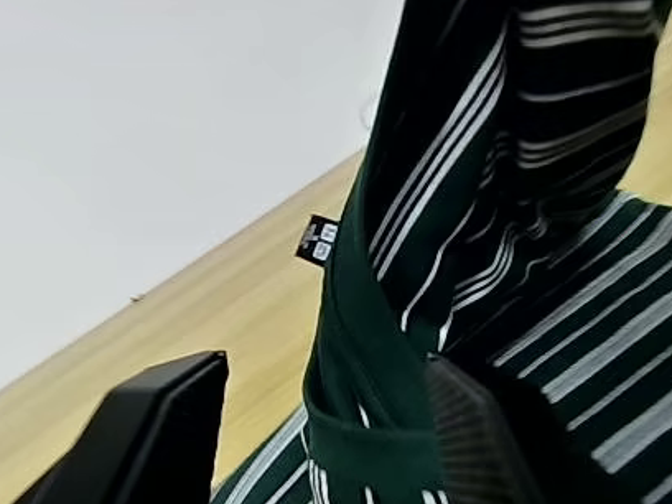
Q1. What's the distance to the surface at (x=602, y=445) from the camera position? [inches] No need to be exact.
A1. 6

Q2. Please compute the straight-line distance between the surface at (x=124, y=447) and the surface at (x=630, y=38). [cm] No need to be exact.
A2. 14

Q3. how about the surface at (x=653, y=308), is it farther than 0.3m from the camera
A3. No.

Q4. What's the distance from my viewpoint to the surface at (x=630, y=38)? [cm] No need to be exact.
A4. 13

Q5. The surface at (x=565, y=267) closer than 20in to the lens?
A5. Yes.

